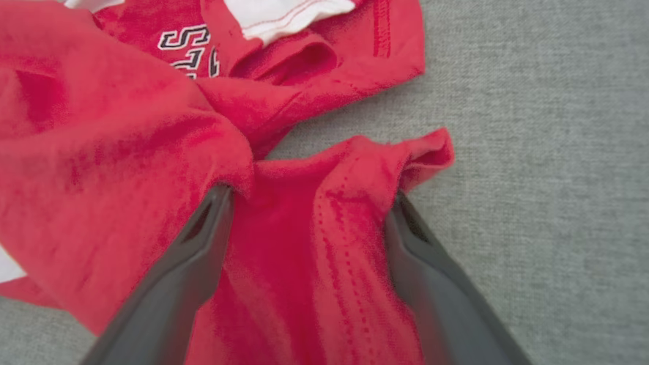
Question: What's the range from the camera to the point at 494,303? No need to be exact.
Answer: It's roughly 0.11 m from the lens.

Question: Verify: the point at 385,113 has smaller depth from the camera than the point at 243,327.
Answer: no

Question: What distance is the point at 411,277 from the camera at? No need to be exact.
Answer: Approximately 0.08 m.

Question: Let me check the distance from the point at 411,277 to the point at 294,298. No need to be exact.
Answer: Close to 0.04 m.

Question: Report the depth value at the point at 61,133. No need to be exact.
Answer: I'd estimate 0.11 m.

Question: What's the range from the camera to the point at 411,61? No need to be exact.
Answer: 0.12 m from the camera.

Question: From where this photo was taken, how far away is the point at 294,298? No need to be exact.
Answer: About 0.11 m.

